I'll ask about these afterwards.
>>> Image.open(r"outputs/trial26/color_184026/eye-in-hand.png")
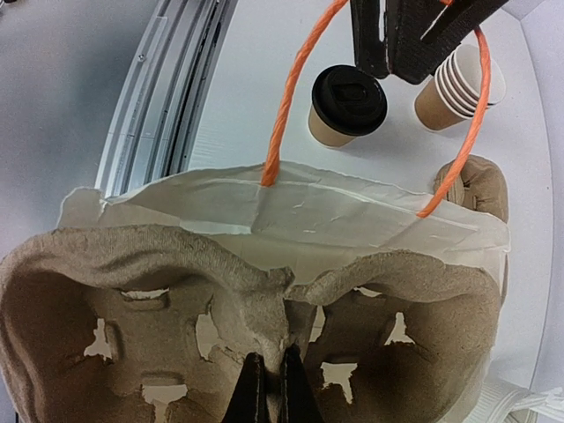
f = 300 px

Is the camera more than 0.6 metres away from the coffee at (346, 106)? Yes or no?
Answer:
No.
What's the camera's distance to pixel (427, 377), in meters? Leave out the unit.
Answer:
0.120
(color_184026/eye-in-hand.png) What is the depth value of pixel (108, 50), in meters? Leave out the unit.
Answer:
0.376
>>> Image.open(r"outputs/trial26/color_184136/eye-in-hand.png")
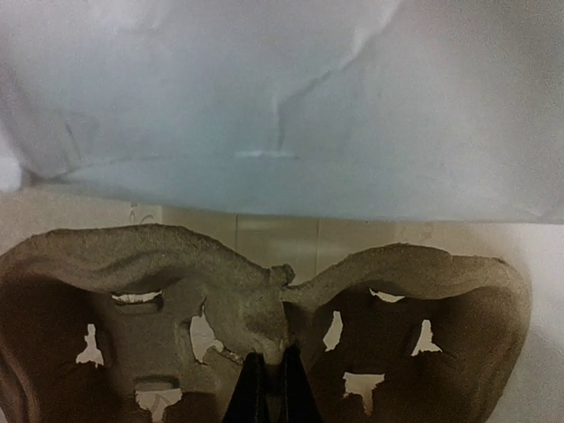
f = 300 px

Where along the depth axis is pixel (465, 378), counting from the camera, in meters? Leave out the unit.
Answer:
0.115
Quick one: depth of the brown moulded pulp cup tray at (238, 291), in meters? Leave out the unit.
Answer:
0.088
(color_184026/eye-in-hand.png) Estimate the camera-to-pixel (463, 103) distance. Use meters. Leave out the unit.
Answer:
0.313
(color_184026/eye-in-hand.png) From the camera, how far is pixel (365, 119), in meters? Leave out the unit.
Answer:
0.303
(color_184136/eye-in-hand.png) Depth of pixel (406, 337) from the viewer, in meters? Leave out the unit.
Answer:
0.134
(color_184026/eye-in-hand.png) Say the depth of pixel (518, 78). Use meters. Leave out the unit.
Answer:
0.488
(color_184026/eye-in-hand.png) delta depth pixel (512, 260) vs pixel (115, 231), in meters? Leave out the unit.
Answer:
0.346
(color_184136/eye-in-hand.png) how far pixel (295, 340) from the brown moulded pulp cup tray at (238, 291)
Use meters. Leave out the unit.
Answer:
0.025
